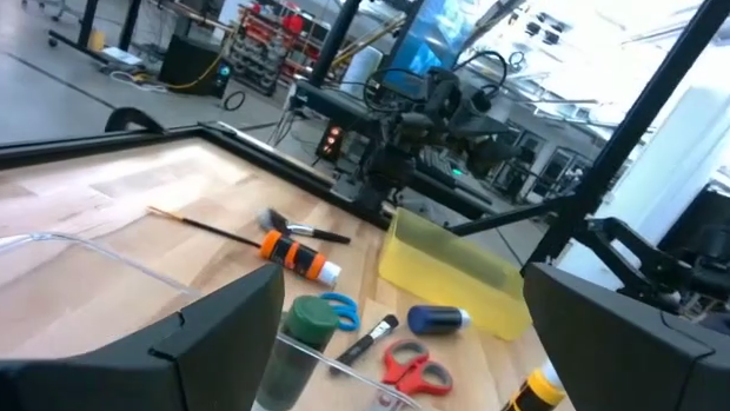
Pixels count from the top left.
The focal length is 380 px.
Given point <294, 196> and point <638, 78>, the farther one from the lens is point <638, 78>.
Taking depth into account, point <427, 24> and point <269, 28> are 480cm apart.
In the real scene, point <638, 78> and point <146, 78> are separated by 545cm, point to point.
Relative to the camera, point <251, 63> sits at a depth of 542cm.
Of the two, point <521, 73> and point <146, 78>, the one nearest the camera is point <146, 78>.
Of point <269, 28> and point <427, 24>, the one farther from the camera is point <269, 28>.
